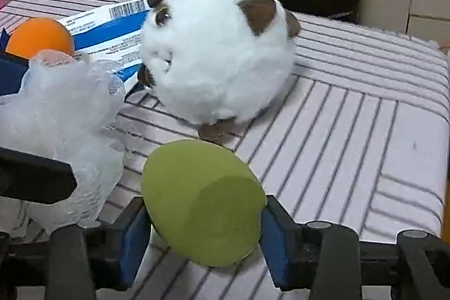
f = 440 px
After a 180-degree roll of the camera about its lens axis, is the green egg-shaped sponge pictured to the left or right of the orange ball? left
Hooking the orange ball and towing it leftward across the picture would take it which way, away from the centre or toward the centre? away from the centre
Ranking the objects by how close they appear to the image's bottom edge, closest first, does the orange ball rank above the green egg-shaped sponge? no
